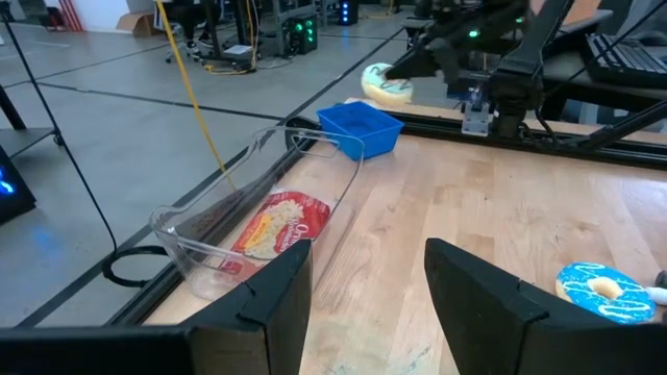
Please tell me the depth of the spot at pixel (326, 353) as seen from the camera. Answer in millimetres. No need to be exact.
around 322 millimetres
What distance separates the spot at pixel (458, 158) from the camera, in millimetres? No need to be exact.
around 625 millimetres
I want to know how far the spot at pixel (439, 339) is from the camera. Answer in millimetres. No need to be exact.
around 331 millimetres
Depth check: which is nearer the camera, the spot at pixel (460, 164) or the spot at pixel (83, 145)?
the spot at pixel (460, 164)
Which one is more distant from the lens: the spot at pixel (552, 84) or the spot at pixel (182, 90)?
the spot at pixel (182, 90)
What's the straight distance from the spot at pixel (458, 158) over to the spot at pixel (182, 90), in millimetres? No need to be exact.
around 3587 millimetres
